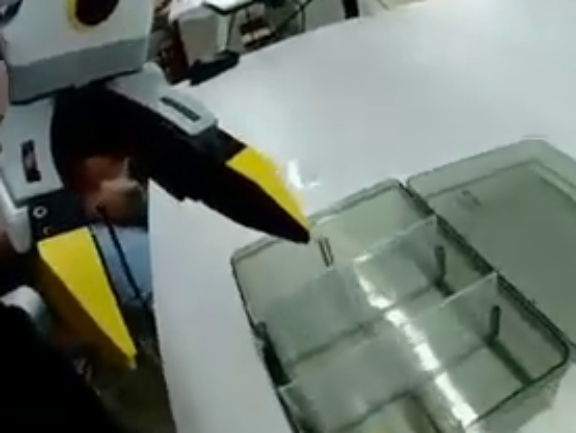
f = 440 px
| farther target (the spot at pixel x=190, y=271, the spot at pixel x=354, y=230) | spot at pixel x=190, y=271 |
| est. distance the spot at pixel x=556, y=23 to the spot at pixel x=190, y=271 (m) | 0.671 |
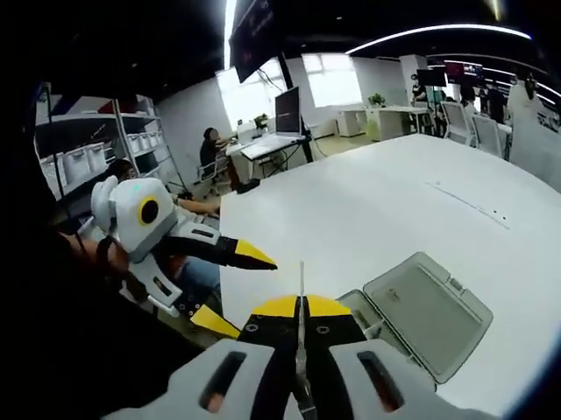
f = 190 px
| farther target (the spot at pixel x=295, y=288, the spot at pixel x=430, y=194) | spot at pixel x=430, y=194 |
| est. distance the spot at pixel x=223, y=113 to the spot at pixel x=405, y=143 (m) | 4.394 |
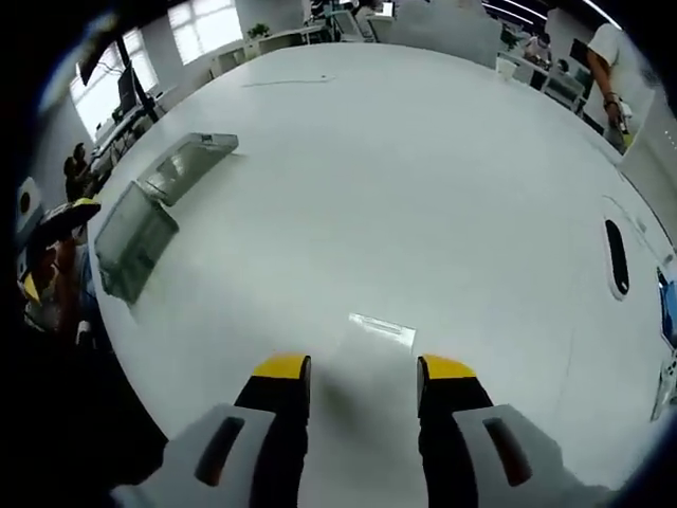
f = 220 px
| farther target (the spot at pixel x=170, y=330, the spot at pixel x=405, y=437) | spot at pixel x=170, y=330 |
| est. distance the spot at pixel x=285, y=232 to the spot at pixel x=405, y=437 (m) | 0.178 |
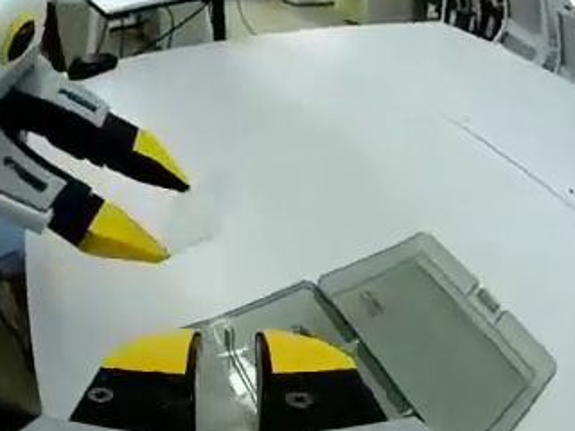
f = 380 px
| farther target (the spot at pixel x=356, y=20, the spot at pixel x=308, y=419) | spot at pixel x=356, y=20 |
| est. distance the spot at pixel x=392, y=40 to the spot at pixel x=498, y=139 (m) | 0.475 |
